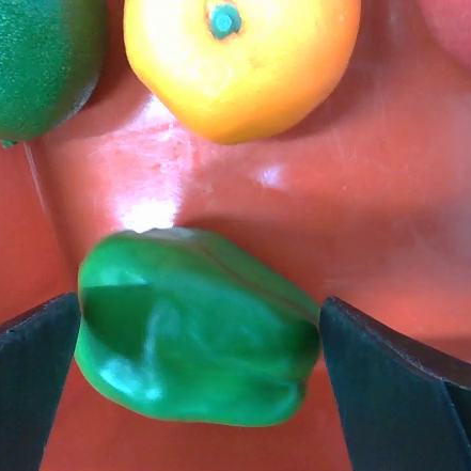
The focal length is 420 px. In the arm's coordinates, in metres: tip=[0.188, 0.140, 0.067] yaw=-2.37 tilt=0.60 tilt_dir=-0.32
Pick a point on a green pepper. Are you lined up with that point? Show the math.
Green pepper: pixel (197, 335)
Going straight down, the gripper lands at: (196, 306)
Gap right in the image ~ 0.006 m
Gap up in the image ~ -0.001 m
Image right, in the arm's axes = (cos(yaw), sin(yaw)) = (cos(-2.37), sin(-2.37)) = (-0.717, -0.697)
Image up, in the arm's axes = (-sin(yaw), cos(yaw)) = (0.697, -0.717)
Move = gap right * image right + gap up * image up = 0.006 * (-0.717, -0.697) + (-0.001) * (0.697, -0.717) = (-0.005, -0.003) m
Target = tip + move = (0.188, 0.140) + (-0.005, -0.003) = (0.183, 0.137) m
Length of the move = sqrt((-0.005)**2 + (-0.003)**2) = 0.006 m
Lined up (within 0.02 m)? 0.006 < 0.02, so yes
